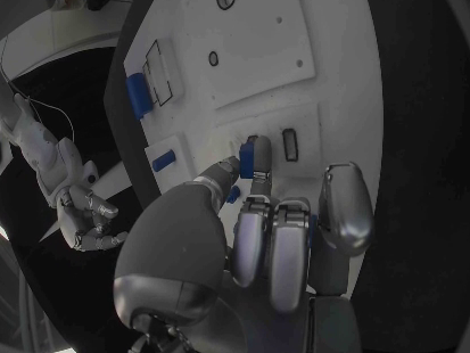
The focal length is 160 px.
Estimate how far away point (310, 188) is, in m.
0.14
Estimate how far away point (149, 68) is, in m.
0.19
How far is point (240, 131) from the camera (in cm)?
15.2
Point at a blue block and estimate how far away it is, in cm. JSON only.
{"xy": [139, 95], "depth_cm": 22.1}
